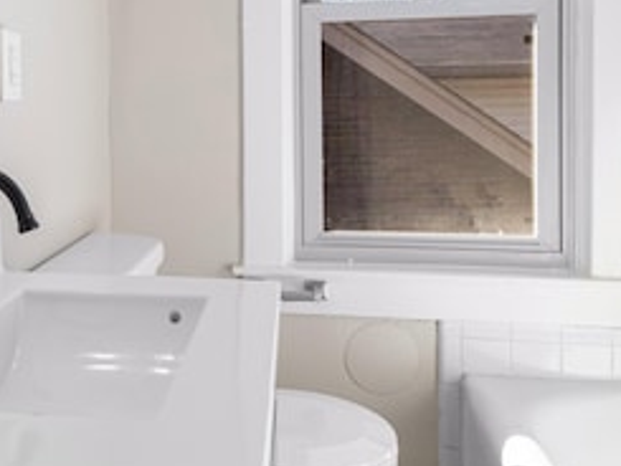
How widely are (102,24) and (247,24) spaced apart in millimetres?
385

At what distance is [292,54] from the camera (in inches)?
81.7

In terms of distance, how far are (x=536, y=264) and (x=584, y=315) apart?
0.18 m

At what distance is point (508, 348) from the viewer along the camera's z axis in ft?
6.91

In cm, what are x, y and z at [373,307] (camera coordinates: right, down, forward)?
(14, 18, 208)

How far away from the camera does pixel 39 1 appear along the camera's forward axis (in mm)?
1437

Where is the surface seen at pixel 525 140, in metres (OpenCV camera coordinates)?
(0.55, -0.26, 2.18)

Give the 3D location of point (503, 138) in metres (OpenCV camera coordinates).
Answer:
(0.49, -0.27, 2.17)

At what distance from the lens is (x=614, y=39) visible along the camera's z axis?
1965mm

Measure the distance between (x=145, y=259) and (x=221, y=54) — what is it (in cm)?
66

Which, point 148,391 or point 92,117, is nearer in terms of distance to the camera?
point 148,391

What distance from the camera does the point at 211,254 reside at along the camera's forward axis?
6.81 ft

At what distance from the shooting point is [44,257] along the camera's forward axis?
1.53 metres

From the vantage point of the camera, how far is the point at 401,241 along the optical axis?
2.20 metres

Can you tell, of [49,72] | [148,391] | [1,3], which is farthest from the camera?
[49,72]

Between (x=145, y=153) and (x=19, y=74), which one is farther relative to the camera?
(x=145, y=153)

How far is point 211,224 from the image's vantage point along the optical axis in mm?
2061

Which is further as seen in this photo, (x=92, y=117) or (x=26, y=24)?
(x=92, y=117)

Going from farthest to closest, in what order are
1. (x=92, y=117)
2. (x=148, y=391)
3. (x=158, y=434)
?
(x=92, y=117) → (x=148, y=391) → (x=158, y=434)

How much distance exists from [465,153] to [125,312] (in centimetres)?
132

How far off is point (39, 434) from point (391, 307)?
1499 millimetres

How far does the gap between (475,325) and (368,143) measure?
0.53 meters

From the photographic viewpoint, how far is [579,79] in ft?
6.71
